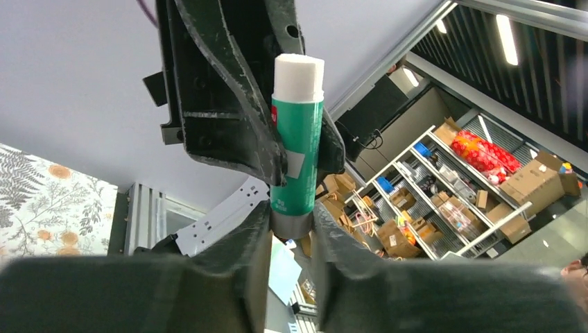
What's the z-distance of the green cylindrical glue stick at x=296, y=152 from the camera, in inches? 4.5 inches
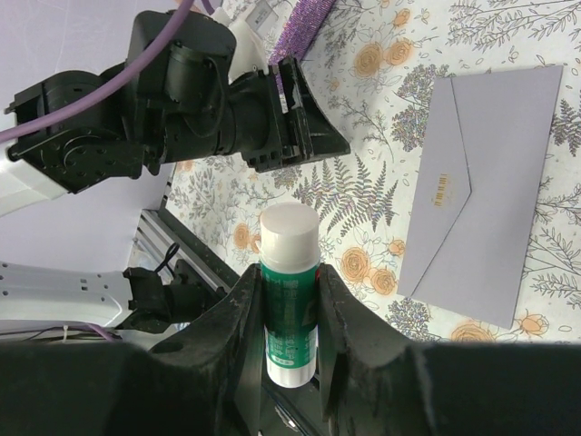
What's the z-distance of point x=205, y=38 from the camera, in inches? 11.0 inches
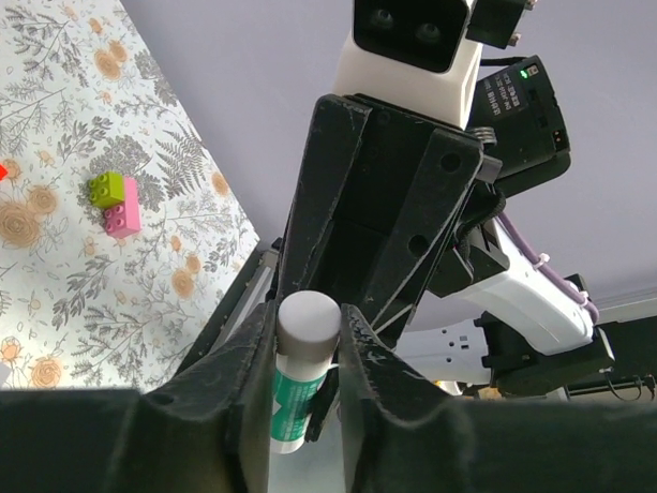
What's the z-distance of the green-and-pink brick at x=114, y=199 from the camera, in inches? 19.8 inches
